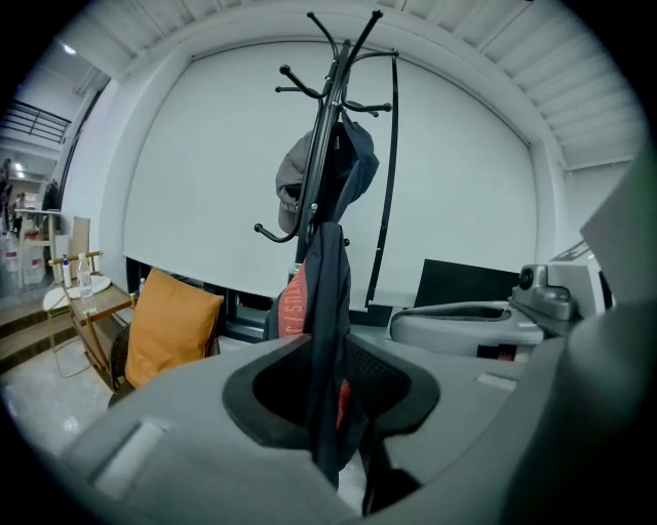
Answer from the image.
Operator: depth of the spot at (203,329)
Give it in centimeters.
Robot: Maybe 42.4 centimeters.
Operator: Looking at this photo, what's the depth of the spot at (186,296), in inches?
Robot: Estimated at 17.7 inches.
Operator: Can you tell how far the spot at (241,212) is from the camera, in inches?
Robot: Somewhere near 25.3 inches.
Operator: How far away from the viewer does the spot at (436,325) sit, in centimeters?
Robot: The depth is 8.2 centimeters.
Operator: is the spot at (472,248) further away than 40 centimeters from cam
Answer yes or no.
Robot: yes
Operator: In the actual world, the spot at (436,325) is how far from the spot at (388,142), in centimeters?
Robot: I'd say 88.6 centimeters.
